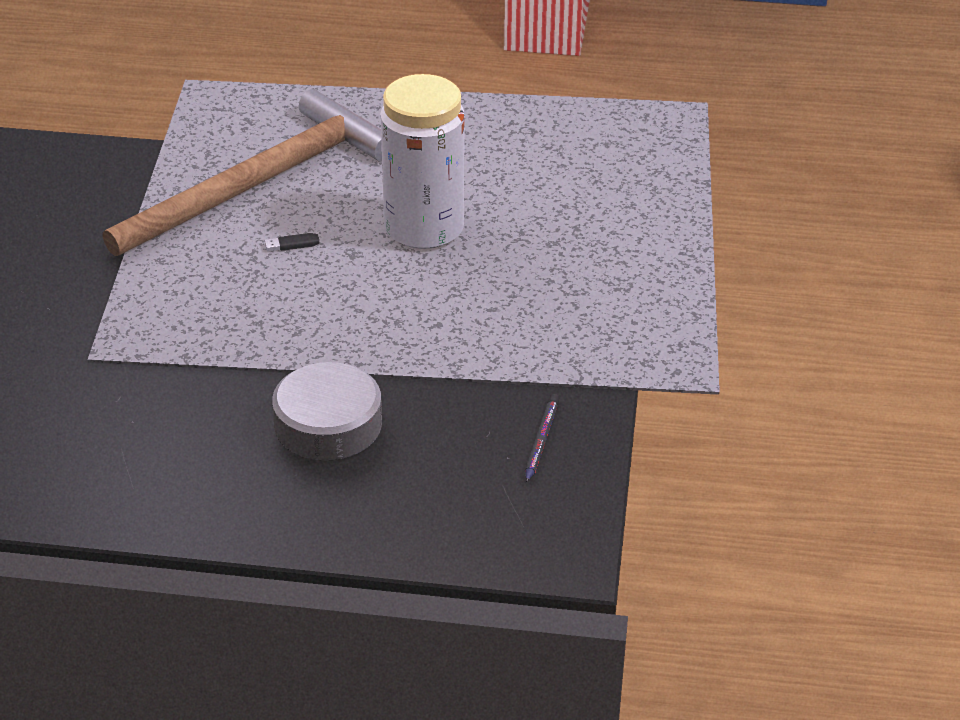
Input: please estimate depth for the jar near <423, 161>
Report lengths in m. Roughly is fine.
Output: About 1.6 m.
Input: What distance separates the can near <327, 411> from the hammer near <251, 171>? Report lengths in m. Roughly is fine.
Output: About 0.3 m.
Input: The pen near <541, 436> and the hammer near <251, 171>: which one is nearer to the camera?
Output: The pen.
